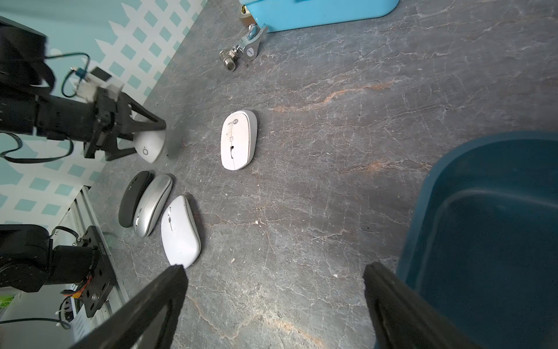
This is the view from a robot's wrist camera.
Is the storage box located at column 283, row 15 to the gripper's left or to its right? right
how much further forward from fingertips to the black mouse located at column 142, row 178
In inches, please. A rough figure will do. 11
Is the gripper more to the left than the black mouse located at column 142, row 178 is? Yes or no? No.
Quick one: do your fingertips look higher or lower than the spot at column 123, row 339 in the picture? Higher.
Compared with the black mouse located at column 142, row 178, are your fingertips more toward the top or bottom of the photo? Bottom.
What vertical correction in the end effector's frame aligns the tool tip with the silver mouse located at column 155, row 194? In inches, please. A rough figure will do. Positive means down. 4
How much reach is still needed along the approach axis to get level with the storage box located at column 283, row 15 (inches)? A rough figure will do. 14
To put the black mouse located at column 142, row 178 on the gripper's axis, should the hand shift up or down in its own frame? down
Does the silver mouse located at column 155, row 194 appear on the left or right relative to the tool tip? left
